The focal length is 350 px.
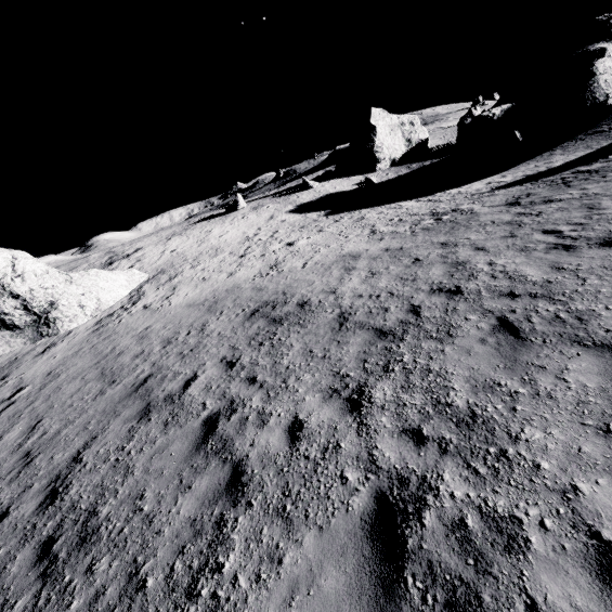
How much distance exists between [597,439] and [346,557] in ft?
9.77

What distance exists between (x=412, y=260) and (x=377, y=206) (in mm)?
18804

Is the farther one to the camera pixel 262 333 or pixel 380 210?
pixel 380 210

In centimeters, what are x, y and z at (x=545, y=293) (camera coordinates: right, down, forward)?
(472, -27, 667)

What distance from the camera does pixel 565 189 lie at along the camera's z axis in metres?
14.1

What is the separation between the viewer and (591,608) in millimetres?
2634

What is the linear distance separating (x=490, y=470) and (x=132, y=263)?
2794 cm

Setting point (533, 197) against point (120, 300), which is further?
point (120, 300)

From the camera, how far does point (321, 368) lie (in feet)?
24.0

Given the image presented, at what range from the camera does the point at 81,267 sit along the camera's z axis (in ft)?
99.9

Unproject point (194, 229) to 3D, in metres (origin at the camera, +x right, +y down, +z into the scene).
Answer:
(-11.18, -7.81, 34.95)

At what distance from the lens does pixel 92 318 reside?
59.3ft

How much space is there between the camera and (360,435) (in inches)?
203

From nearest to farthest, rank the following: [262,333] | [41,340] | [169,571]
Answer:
1. [169,571]
2. [262,333]
3. [41,340]

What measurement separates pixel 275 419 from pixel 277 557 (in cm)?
241

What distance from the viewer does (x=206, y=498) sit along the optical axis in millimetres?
5245

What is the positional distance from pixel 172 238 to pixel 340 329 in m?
28.2

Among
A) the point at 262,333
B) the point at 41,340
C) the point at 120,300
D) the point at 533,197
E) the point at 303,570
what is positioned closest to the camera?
the point at 303,570

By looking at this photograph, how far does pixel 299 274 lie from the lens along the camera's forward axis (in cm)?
1493

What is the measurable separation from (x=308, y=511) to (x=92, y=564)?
3.17m

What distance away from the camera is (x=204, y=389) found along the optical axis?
27.2 feet

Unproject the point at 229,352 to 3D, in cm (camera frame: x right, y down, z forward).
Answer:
(-212, 127, 975)

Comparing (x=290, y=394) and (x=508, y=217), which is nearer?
(x=290, y=394)
